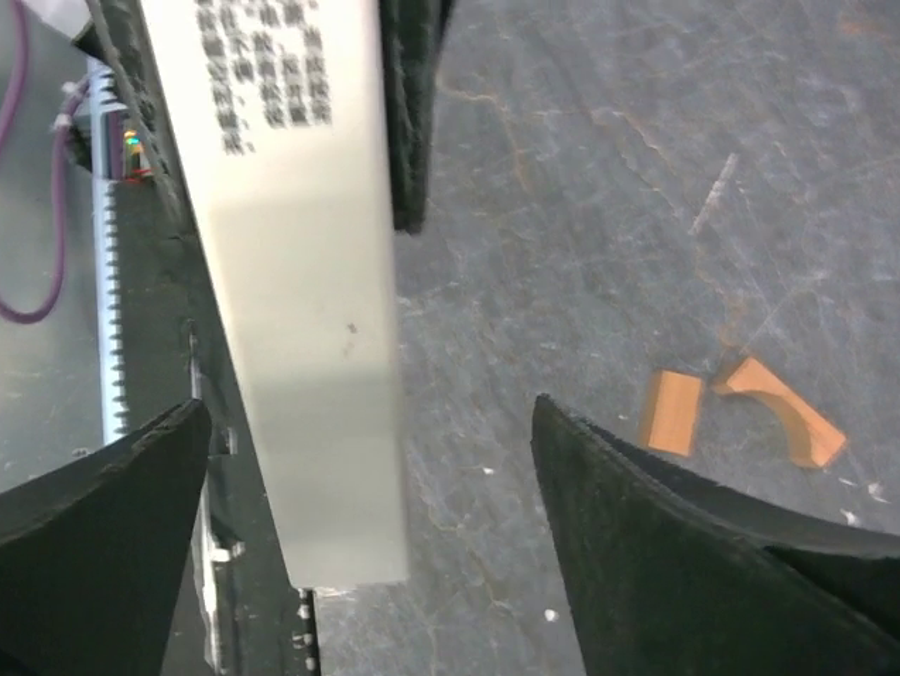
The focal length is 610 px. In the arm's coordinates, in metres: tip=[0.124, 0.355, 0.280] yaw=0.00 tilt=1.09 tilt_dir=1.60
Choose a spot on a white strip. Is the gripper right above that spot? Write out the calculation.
White strip: at (291, 198)
Going straight down, the gripper lands at: (368, 411)
Gap right in the picture ≈ -0.006 m
Gap up in the picture ≈ 0.024 m
Picture right, in the arm's axes = (cos(yaw), sin(yaw)) = (cos(0.00), sin(0.00)) = (1.000, 0.000)
Picture up, in the arm's axes = (-sin(yaw), cos(yaw)) = (0.000, 1.000)
Move = gap right * picture right + gap up * picture up = -0.006 * (1.000, 0.000) + 0.024 * (0.000, 1.000) = (-0.006, 0.024) m
New position = tip + move = (0.124, 0.355) + (-0.006, 0.024) = (0.118, 0.379) m
Length of the move = sqrt((-0.006)^2 + 0.024^2) = 0.025 m
Lined up (within 0.02 m)? 0.025 >= 0.02, so no
